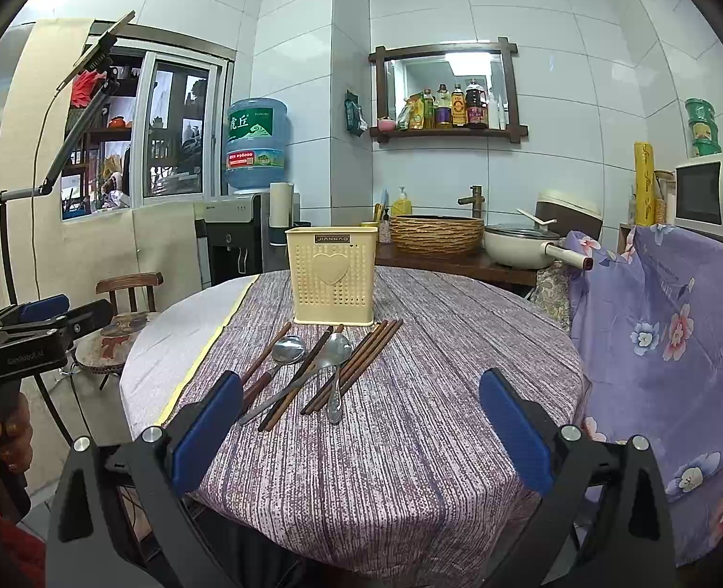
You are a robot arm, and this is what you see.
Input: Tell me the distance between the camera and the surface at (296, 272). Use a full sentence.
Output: From the lens, the surface at (296, 272) is about 45.4 centimeters away.
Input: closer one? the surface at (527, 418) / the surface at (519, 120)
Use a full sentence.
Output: The nearer to the camera, of the surface at (527, 418) and the surface at (519, 120), is the surface at (527, 418).
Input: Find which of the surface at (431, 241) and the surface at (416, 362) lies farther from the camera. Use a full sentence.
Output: Looking at the surface at (431, 241) and the surface at (416, 362), the one further back is the surface at (431, 241).
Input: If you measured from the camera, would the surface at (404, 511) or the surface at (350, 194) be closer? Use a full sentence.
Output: Between the surface at (404, 511) and the surface at (350, 194), the one more in the foreground is the surface at (404, 511).
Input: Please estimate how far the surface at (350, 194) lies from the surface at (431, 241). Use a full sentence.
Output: The surface at (431, 241) lies at a distance from the surface at (350, 194) of about 48.4 centimeters.
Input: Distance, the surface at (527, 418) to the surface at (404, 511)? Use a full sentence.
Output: A straight line from the surface at (527, 418) to the surface at (404, 511) would be 14.2 centimeters long.
